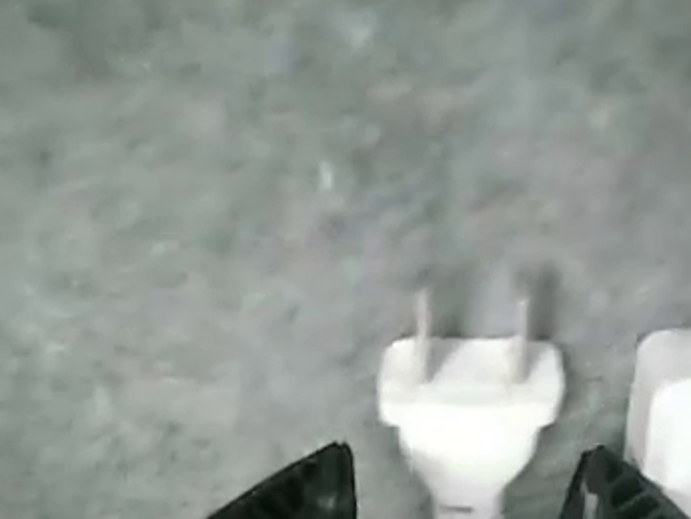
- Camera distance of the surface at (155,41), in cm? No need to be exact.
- About 12 cm.
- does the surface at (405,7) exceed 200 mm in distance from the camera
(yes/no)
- No.
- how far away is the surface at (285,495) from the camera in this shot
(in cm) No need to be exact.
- About 12 cm.
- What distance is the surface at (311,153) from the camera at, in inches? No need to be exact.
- About 5 in.
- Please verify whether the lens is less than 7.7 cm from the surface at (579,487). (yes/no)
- No.
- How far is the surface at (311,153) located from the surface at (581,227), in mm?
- About 37 mm.
